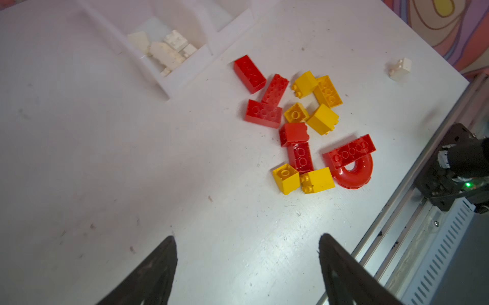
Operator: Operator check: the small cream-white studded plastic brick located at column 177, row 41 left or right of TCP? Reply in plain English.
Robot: Relative to the gripper, the small cream-white studded plastic brick located at column 177, row 41 is on the left.
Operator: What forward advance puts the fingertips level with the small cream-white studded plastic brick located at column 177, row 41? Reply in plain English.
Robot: Counting only the direction the gripper points, the small cream-white studded plastic brick located at column 177, row 41 is ahead of the jaw tips by 31.6 cm.
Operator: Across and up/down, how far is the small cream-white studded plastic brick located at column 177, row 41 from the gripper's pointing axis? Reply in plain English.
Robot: The sideways and vertical offset from the gripper's axis to the small cream-white studded plastic brick located at column 177, row 41 is 12.5 cm to the left and 11.4 cm up.
